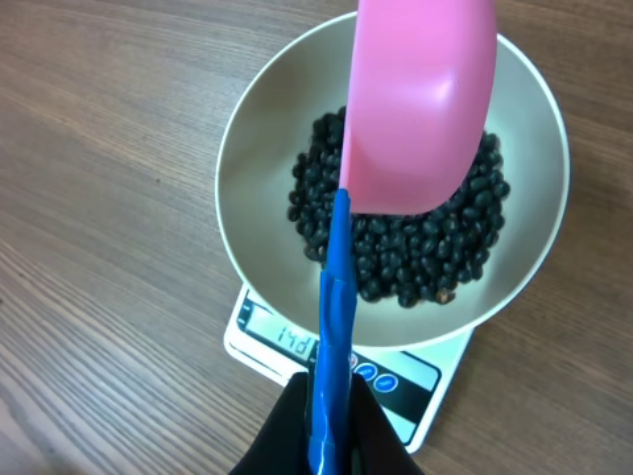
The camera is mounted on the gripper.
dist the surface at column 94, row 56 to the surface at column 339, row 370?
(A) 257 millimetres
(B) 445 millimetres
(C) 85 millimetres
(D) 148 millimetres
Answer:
B
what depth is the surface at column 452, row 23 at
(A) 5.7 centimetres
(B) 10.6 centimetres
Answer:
B
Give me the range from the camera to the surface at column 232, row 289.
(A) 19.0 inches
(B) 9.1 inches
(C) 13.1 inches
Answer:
C
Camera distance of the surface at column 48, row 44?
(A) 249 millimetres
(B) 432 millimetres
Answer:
B
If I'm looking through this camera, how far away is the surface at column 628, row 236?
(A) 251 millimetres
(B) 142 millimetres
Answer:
A
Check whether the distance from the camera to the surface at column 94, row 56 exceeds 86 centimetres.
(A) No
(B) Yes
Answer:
A
